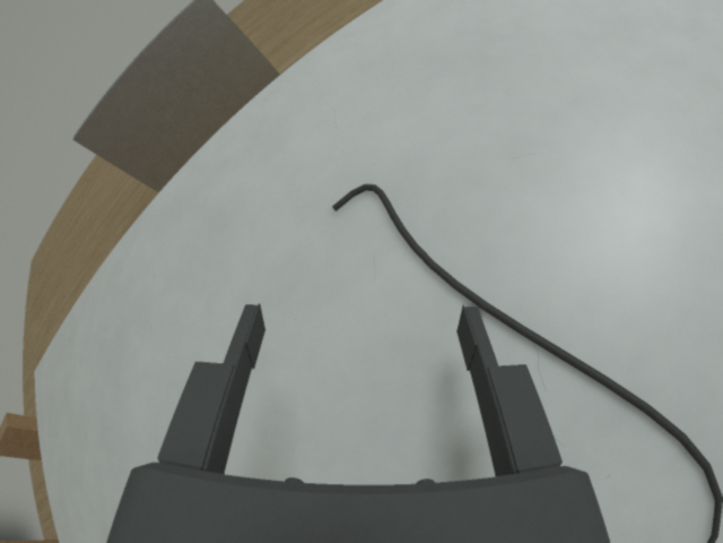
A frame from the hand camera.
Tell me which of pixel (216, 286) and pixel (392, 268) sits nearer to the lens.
Looks like pixel (392, 268).
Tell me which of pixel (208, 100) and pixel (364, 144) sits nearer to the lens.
Looks like pixel (364, 144).
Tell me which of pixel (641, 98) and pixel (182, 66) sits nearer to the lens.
Looks like pixel (641, 98).
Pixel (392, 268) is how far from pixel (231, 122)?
roughly 29.8 centimetres
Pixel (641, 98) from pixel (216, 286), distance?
About 38.6 centimetres.
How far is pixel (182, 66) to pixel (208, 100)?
About 22.3 centimetres, straight-line.
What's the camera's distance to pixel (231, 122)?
It's roughly 39.7 centimetres from the lens.
